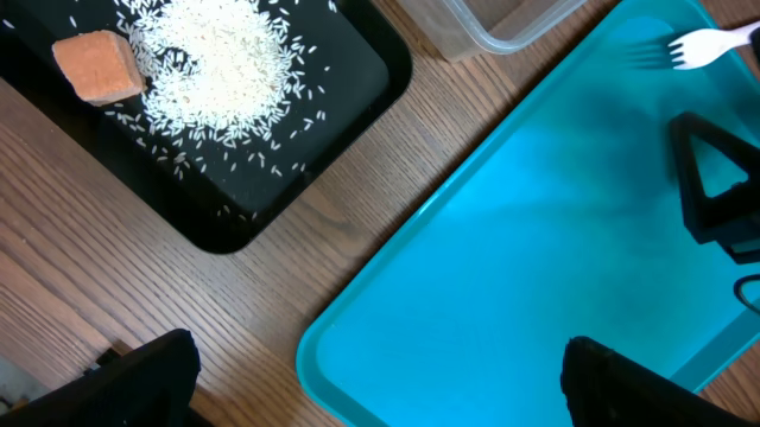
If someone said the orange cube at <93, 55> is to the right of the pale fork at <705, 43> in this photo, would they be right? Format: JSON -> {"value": "no"}
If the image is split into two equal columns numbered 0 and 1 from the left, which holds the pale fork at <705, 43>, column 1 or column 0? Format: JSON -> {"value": "column 1"}
